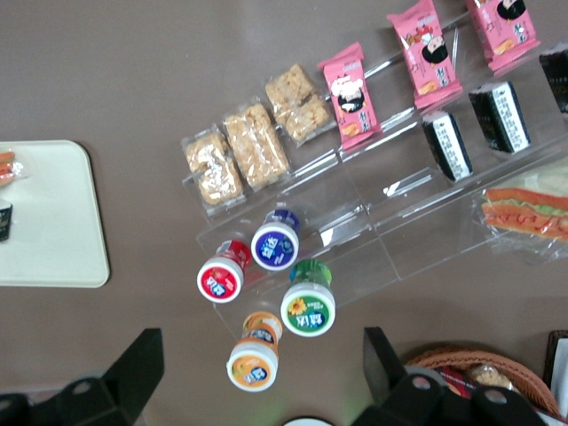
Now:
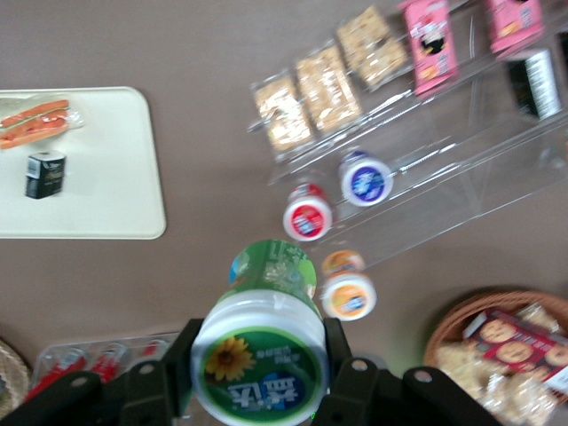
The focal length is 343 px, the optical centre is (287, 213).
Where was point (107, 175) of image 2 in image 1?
[52, 224]
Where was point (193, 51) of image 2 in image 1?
[130, 106]
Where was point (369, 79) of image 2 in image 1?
[294, 135]
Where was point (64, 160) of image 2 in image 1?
[10, 208]
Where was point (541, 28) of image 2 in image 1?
[461, 87]
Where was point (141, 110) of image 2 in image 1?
[82, 163]
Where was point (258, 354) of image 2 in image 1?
out of view
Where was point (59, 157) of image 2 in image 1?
[6, 206]
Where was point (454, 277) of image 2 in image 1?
[404, 332]
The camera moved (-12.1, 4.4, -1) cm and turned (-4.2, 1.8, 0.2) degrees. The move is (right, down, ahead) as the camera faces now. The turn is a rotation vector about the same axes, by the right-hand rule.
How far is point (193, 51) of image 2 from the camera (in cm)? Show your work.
Same point in image 1: (130, 106)
Lens distortion: small
Without the rotation = (130, 106) rotated by (4.2, -1.8, -0.2) degrees = (112, 76)
Disparity in x = 112 − 193 = -81 px
Pixels from centre = 112 − 287 = -175 px
Depth = (focal length × move right − pixels from centre × move ahead) / disparity = (343 × (-12.1) − (-175) × (-1)) / (-81) = (-4150.3 − 175) / (-81) = -4325.3 / (-81) = 53.4 cm
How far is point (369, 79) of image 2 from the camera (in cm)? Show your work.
Same point in image 1: (294, 135)
Lens distortion: small
Without the rotation = (294, 135) rotated by (4.2, -1.8, -0.2) degrees = (283, 108)
Disparity in x = 283 − 369 = -86 px
Pixels from centre = 283 − 287 = -4 px
Depth = (focal length × move right − pixels from centre × move ahead) / disparity = (343 × (-12.1) − (-4) × (-1)) / (-86) = (-4150.3 − 4) / (-86) = -4154.3 / (-86) = 48.3 cm
